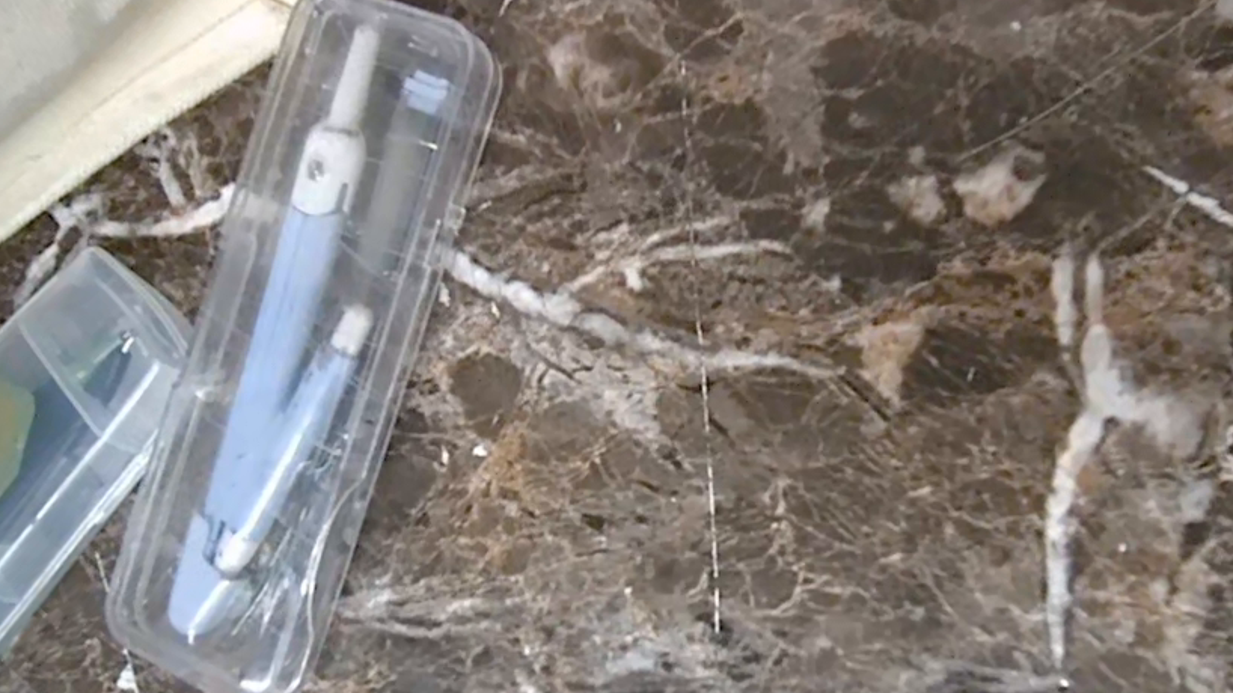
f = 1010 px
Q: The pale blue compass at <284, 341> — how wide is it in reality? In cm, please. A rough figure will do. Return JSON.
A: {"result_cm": 5}
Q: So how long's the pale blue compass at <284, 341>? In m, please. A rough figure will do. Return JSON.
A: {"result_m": 0.14}
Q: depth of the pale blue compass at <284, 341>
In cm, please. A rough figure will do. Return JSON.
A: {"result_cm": 21}
